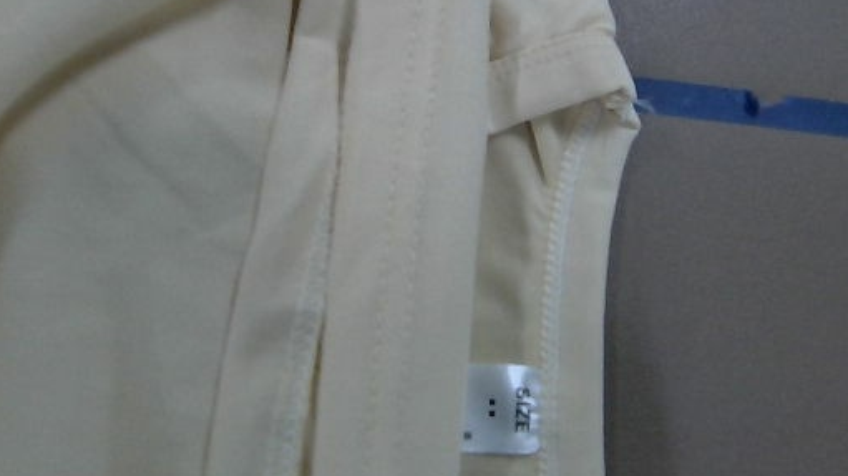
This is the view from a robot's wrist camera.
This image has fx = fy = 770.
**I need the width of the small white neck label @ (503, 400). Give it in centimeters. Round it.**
2 cm

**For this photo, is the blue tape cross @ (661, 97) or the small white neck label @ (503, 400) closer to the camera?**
the small white neck label

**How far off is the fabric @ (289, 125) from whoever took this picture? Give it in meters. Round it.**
0.18 m

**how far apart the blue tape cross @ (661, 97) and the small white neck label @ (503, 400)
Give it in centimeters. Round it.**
9 cm

